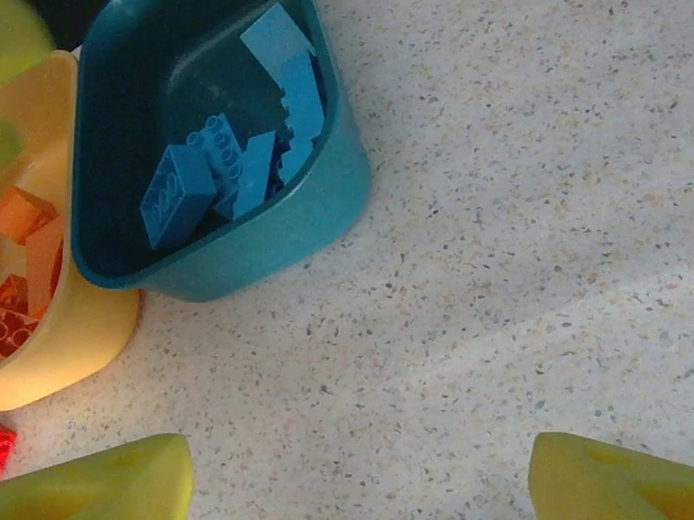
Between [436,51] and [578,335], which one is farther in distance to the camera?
[436,51]

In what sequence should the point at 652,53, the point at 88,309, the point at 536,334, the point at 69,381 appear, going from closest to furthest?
the point at 536,334 → the point at 652,53 → the point at 88,309 → the point at 69,381

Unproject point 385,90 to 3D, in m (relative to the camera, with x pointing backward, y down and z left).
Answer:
(-0.295, -0.099, -0.022)

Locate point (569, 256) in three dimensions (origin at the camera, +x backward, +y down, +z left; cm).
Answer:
(-21.2, -0.2, -9.5)

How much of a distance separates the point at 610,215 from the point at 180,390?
236 mm

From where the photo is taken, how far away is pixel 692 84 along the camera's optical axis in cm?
21.5

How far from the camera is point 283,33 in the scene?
1.005 ft

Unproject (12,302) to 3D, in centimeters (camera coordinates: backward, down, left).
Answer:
(-35.1, 3.0, 23.6)

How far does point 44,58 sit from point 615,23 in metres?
0.247

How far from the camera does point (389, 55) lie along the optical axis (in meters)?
0.303

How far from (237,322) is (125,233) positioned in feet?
0.282

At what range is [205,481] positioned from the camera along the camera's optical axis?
25.2 centimetres

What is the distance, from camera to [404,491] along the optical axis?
20.7 cm

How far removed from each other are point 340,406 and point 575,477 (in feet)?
0.548

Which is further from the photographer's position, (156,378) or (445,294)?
(156,378)

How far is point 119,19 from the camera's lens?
1.163ft

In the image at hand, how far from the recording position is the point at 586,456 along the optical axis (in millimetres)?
77

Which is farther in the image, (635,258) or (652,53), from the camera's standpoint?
(652,53)

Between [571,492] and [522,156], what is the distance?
0.625ft

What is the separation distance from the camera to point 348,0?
0.340 metres

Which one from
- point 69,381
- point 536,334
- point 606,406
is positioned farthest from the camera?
point 69,381

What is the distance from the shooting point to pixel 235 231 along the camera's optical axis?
215mm

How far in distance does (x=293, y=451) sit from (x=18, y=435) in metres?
0.217
